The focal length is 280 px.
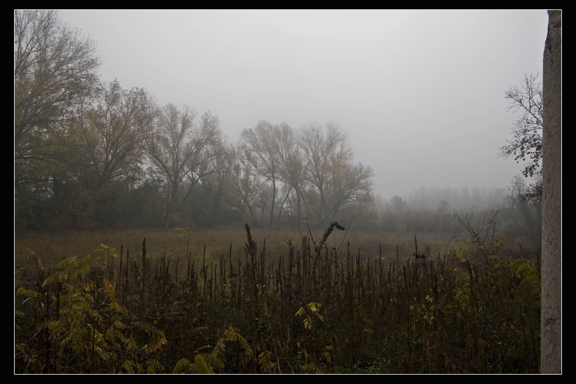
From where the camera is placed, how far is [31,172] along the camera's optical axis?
30.3 ft

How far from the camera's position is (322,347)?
286 cm

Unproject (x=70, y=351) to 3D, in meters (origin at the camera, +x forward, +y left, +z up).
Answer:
(2.78, 2.17, -1.59)

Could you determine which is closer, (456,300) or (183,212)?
(456,300)

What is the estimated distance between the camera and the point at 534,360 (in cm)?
251

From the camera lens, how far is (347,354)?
280 cm

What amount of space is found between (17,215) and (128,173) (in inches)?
211

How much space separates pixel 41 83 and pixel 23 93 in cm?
97

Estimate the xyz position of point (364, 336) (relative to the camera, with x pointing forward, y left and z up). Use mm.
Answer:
(3084, -848, -1608)

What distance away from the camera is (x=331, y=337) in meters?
2.86

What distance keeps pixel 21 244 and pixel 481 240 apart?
15.6m

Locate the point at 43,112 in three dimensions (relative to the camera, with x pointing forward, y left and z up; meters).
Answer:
(9.21, 8.11, 2.62)

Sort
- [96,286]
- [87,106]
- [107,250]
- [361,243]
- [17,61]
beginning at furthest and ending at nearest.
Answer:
[361,243]
[87,106]
[17,61]
[107,250]
[96,286]

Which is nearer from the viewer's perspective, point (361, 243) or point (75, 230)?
point (75, 230)

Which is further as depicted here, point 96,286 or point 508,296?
point 508,296

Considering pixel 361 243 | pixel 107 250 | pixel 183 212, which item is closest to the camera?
pixel 107 250

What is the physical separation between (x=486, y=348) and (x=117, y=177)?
50.9ft

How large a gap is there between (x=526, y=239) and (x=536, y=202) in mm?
1867

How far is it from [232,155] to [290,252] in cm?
2230

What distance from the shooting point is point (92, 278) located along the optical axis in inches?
105

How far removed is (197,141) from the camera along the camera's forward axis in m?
23.4

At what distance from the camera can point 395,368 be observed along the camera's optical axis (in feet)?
8.44

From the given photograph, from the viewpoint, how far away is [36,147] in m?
8.94
